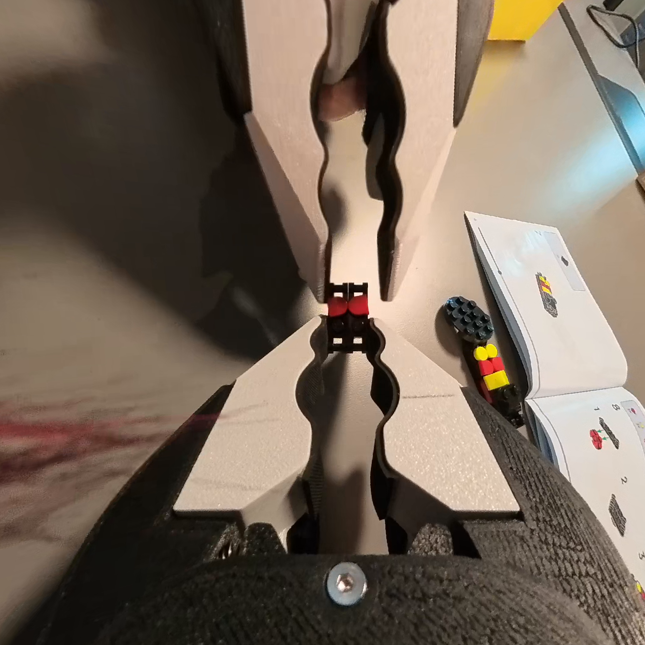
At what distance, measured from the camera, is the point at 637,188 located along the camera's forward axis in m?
0.362

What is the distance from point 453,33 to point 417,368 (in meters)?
0.112

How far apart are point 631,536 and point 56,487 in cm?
27.6

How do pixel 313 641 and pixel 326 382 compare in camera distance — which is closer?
pixel 313 641

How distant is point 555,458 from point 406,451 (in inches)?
5.90

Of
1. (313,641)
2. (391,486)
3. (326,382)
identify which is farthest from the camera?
(326,382)

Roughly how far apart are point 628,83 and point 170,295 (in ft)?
2.280

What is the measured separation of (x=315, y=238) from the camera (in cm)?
12.0

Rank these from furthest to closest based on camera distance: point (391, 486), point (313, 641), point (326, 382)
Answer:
1. point (326, 382)
2. point (391, 486)
3. point (313, 641)

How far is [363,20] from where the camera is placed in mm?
137

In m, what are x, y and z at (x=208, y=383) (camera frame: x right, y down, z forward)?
(-0.044, 0.025, 0.135)

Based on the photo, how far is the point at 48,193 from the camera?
144 mm

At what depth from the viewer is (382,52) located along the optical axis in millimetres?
115

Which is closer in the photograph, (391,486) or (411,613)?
(411,613)

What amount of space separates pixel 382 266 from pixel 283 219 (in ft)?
0.133

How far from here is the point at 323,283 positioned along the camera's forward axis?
128mm

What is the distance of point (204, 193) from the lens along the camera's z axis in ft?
0.552

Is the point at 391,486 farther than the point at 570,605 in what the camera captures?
Yes

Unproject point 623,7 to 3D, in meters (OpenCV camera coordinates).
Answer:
(2.155, -2.228, 2.419)

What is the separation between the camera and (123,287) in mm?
139

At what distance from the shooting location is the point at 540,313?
205 millimetres

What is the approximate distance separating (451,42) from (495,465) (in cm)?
13.3

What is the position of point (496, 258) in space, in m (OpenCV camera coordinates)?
(0.116, -0.041, 0.217)
